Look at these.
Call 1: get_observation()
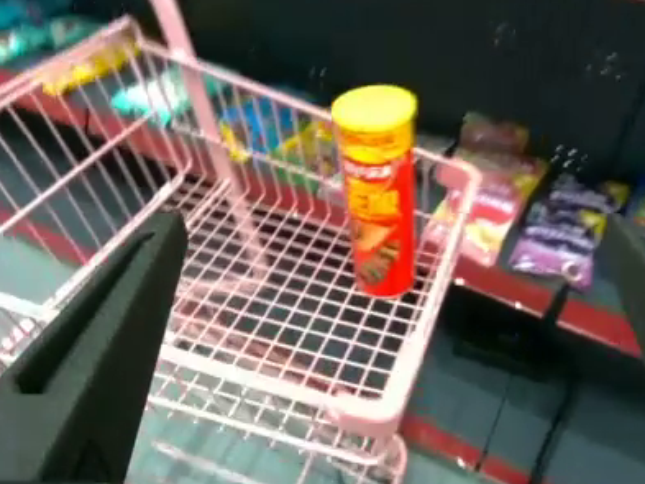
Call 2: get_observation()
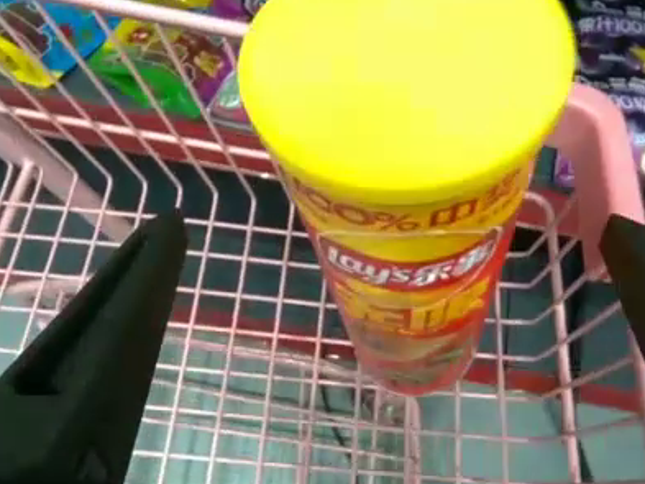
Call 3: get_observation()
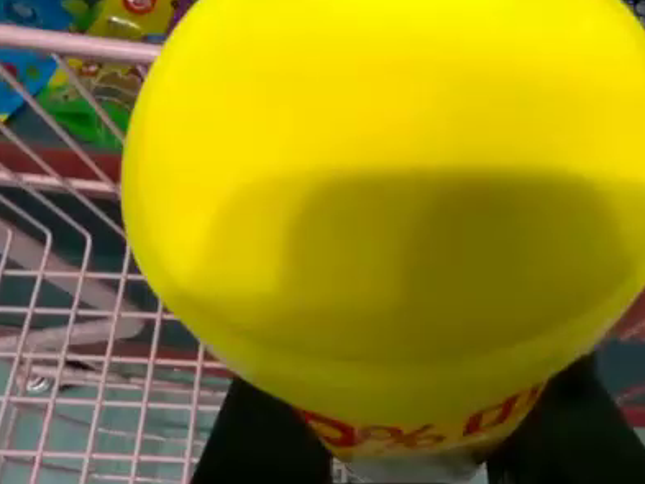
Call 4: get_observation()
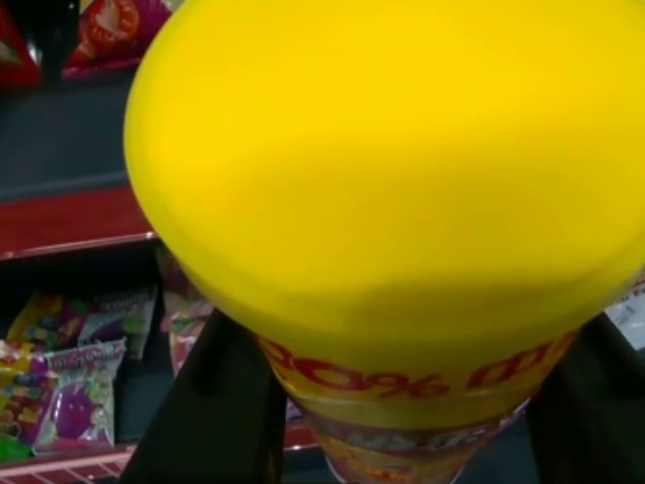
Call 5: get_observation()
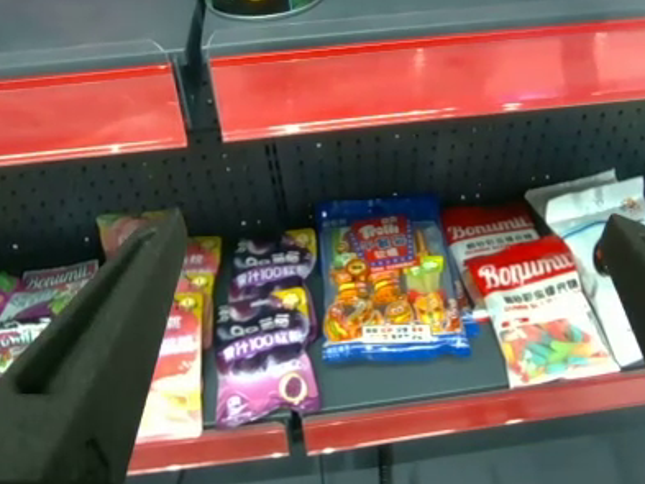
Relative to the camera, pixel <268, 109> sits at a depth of 261 millimeters.
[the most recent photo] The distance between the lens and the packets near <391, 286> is 623 millimeters.
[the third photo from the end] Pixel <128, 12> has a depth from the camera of 481 millimeters.
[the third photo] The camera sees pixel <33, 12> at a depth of 492 millimeters.
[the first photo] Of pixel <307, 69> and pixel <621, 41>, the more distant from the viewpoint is pixel <307, 69>.
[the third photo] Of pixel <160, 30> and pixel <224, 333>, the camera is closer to pixel <224, 333>.
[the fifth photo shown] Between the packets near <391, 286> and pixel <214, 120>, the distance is 393 millimeters.
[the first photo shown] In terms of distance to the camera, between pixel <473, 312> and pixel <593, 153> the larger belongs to pixel <473, 312>.
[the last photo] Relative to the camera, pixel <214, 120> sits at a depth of 272 millimeters.
